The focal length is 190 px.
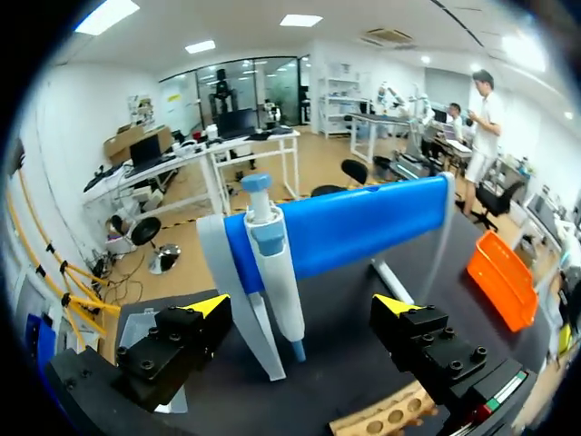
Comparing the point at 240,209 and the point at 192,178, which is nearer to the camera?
the point at 240,209

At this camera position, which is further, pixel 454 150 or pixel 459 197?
pixel 459 197

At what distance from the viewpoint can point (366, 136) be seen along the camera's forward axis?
12.346 feet

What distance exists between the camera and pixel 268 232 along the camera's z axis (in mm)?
106

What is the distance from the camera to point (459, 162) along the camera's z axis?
1.878 m

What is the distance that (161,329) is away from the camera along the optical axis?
58 mm

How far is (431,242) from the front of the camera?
0.466m

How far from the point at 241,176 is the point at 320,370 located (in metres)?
2.637

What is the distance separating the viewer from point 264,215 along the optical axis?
0.114 m

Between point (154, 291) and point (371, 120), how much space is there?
3.260m

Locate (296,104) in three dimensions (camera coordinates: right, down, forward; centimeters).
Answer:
(-10.6, -359.1, 483.7)

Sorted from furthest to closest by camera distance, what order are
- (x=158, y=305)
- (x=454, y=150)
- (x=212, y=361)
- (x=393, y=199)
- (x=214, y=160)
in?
(x=454, y=150)
(x=214, y=160)
(x=158, y=305)
(x=212, y=361)
(x=393, y=199)

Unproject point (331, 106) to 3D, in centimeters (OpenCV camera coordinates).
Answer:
(71.0, -269.9, 366.6)

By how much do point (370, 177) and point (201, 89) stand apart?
4.914 metres

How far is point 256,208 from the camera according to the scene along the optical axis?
11.3 cm

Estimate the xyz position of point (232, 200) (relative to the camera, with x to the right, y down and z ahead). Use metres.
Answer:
(-0.775, -0.314, 2.123)

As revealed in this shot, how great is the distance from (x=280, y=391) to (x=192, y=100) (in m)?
5.916

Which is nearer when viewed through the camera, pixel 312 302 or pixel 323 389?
pixel 323 389

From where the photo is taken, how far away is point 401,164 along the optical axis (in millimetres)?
2324

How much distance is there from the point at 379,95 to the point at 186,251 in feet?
9.675

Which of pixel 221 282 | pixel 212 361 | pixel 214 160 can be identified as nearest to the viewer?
pixel 221 282

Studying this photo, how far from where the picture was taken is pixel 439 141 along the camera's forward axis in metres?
1.627

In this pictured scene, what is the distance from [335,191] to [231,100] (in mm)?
2193
